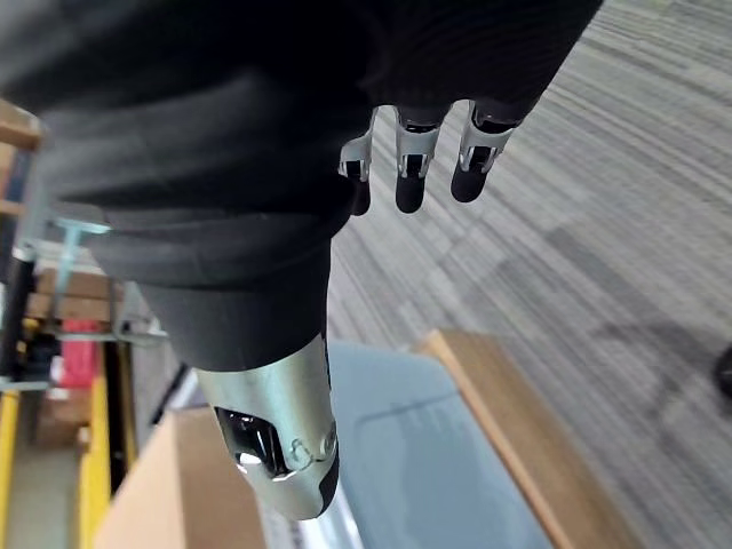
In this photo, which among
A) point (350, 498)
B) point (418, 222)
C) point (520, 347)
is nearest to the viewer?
point (350, 498)

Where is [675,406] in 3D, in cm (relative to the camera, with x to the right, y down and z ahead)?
(42.8, 15.9, 46.3)

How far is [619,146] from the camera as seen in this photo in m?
0.542

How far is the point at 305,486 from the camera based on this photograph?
9.3 cm

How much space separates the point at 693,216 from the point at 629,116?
0.184 meters

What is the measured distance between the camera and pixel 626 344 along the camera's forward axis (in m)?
0.506

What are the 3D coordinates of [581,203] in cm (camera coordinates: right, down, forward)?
(36.6, -13.7, 56.6)

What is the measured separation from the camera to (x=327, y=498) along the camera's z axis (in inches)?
3.99

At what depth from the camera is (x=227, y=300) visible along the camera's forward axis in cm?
6.1

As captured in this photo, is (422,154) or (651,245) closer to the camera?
(422,154)

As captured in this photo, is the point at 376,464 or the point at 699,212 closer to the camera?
the point at 376,464

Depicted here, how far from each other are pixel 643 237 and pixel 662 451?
297 millimetres

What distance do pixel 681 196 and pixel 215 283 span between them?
0.655m

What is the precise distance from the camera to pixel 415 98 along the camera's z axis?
0.237ft

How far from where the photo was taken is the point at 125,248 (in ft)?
0.177

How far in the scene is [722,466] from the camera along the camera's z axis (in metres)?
0.425

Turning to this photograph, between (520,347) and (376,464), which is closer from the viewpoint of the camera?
(376,464)

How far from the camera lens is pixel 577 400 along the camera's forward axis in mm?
536

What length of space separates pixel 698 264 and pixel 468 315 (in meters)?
0.327

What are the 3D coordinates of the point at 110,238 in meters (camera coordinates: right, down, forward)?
(-0.038, -0.008, 0.054)

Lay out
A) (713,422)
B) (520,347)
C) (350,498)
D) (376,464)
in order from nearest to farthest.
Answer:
(350,498)
(376,464)
(713,422)
(520,347)

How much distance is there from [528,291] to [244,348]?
62.1 cm

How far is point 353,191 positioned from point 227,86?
2.9cm
